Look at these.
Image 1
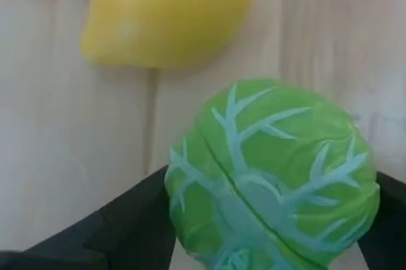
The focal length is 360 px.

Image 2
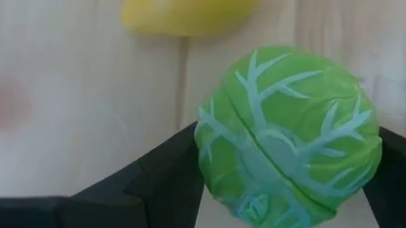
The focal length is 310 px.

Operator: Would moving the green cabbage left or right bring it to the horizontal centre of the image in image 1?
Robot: left
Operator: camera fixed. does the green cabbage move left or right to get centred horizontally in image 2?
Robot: left
